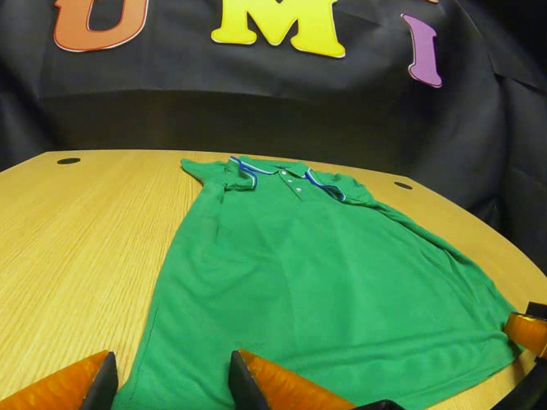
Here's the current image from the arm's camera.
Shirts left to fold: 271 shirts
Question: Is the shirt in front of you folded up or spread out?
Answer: The shirt is spread out rather than folded up.

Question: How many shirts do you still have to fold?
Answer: I still have 271 shirts to fold.

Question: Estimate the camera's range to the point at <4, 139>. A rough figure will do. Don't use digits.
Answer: four hundred thirty millimetres

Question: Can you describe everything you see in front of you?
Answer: A green polo shirt with blue and white trim at the collar lies on a light wooden table. Behind it hangs a black sheet decorated with large colourful letters, including a yellow M and a purple I. Some orange and black parts, likely the gripper's, show along the bottom and right edges.

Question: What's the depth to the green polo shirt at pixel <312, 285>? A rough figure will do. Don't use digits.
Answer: two hundred four millimetres

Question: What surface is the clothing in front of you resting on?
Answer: A light wooden tabletop

